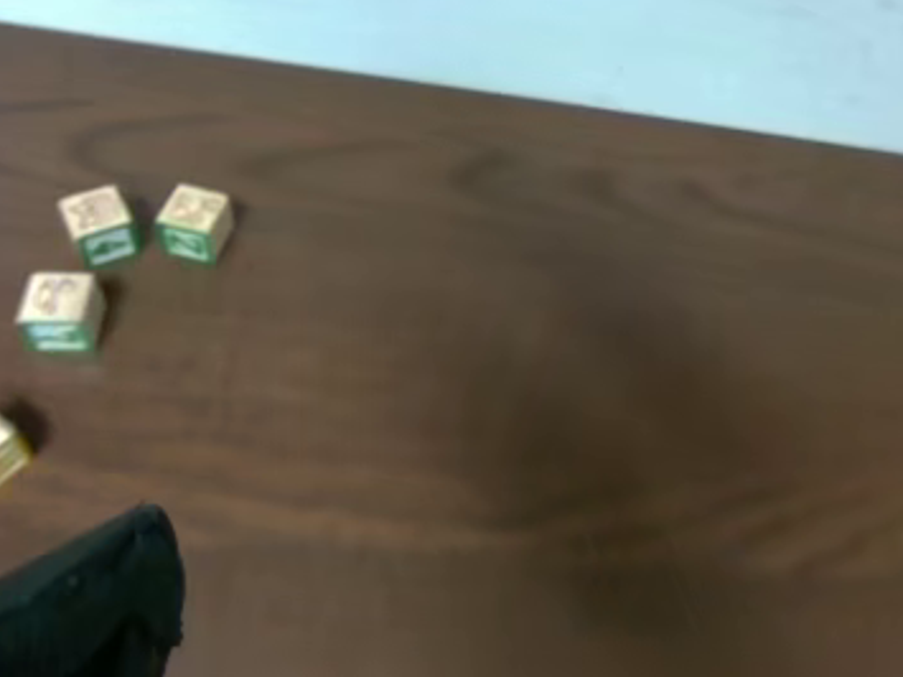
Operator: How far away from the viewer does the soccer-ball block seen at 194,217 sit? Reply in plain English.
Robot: The camera depth at the soccer-ball block seen at 194,217 is 468 millimeters.
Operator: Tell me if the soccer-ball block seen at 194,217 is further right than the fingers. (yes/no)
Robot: no
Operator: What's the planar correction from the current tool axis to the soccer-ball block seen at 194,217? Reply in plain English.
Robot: To center the soccer-ball block seen at 194,217 on the tool axis, the gripper moves 219 millimeters left and 92 millimeters down.
